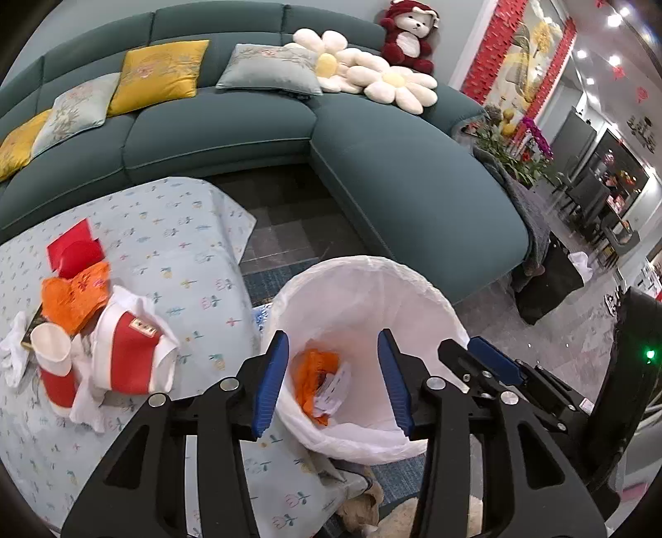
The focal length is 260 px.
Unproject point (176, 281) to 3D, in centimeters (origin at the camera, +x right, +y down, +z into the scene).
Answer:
(-19.2, 1.5, 27.2)

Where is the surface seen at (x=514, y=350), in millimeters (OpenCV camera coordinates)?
(814, 364, 883)

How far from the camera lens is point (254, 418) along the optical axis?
67mm

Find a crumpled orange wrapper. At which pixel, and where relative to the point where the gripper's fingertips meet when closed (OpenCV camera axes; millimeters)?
(312, 375), offset (-34, 155, 297)

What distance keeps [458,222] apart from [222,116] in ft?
2.597

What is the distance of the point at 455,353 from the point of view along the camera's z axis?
0.154 metres

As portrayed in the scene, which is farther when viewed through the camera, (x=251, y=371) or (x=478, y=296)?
(x=478, y=296)

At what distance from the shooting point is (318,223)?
103.0cm

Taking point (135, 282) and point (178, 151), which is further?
point (178, 151)

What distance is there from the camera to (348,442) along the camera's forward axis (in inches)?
7.39

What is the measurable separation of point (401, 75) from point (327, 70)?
434mm

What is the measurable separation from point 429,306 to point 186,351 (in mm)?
311

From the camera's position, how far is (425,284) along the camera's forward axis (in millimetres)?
331

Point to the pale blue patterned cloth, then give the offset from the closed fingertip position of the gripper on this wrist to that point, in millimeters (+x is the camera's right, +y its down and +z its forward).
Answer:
(182, 232), offset (-214, -87, 187)

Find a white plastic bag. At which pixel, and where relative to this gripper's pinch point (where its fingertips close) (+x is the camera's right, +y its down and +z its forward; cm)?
(418, 290), offset (11.8, -0.5, 20.5)

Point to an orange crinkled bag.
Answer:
(72, 296)

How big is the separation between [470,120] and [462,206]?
2.948 ft

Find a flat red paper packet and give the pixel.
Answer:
[74,248]

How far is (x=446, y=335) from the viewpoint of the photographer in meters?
0.314

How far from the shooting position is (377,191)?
0.620m

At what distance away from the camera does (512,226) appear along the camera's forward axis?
65.7cm
